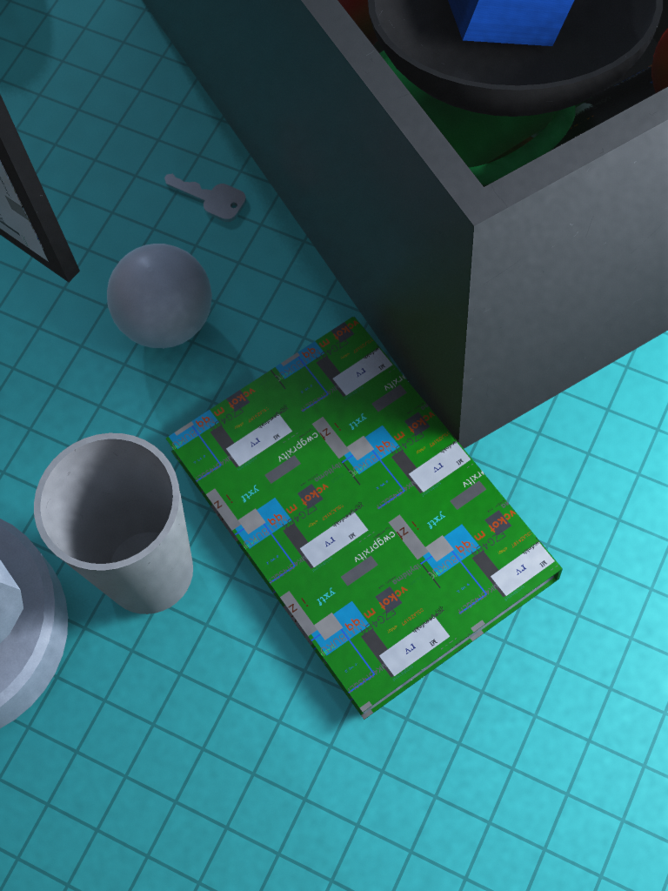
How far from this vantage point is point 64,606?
67.7 centimetres

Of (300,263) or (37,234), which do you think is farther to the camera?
(300,263)

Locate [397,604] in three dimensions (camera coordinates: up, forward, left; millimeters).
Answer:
(-79, 658, -32)

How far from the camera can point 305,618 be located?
2.157 ft

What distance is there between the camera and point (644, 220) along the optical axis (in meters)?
0.589

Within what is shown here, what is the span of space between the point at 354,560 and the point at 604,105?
0.907 ft

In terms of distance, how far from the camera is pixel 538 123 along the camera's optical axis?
2.231ft

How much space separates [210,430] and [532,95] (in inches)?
9.68

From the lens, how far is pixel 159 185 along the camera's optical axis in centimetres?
78.6

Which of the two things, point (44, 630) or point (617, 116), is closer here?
point (617, 116)

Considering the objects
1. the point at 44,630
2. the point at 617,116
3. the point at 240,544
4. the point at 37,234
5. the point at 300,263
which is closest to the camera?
the point at 617,116

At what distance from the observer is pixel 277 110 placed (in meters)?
0.680

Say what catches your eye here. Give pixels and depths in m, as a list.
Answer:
- ball (159, 296): 0.696 m
- cup (117, 520): 0.675 m

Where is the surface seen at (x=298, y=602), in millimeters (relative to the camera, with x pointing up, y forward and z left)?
(-78, 661, 18)

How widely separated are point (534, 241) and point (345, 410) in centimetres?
18.5

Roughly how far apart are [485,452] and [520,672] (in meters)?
0.120

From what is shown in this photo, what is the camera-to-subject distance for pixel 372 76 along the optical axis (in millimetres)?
537

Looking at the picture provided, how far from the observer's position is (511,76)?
625 mm
